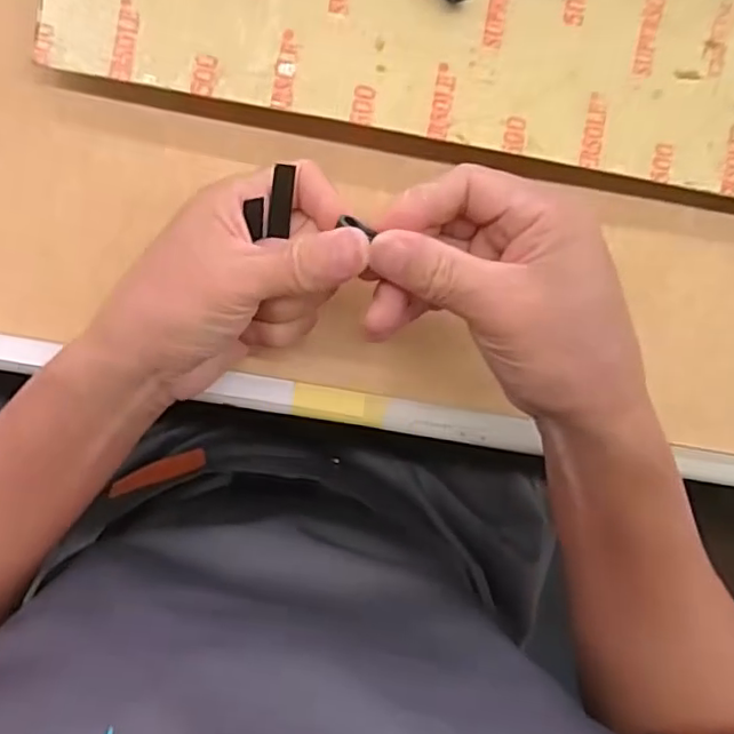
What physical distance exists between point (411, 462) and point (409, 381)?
0.185 m

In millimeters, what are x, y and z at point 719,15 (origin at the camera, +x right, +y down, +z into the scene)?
(165, -167, 329)

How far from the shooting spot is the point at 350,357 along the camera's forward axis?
13.31 inches

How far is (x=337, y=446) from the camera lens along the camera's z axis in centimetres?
50.4

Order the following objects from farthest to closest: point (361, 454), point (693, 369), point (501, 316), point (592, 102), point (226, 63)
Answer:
point (361, 454), point (693, 369), point (592, 102), point (226, 63), point (501, 316)

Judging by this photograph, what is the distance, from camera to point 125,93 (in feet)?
0.955

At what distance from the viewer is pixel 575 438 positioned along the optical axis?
279mm

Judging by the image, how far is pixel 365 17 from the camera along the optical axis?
0.300 m

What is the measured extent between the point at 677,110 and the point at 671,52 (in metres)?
0.027

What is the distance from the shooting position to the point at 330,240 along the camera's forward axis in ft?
0.839

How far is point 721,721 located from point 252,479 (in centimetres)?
27.1

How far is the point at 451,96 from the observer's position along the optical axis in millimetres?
309

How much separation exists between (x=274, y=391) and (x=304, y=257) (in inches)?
3.75

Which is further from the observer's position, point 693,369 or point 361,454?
point 361,454

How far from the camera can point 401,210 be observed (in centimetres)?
26.2

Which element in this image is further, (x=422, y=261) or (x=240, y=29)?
(x=240, y=29)

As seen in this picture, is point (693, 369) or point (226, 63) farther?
point (693, 369)

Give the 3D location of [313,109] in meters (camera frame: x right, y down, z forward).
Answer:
(-0.025, -0.118, 0.301)

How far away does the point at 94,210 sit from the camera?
316 mm

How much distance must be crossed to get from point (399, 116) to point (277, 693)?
0.239m

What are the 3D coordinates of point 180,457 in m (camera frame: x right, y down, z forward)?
(-0.133, 0.063, 0.469)

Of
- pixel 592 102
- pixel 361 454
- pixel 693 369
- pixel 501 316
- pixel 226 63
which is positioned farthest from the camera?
pixel 361 454

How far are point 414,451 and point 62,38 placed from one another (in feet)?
1.170
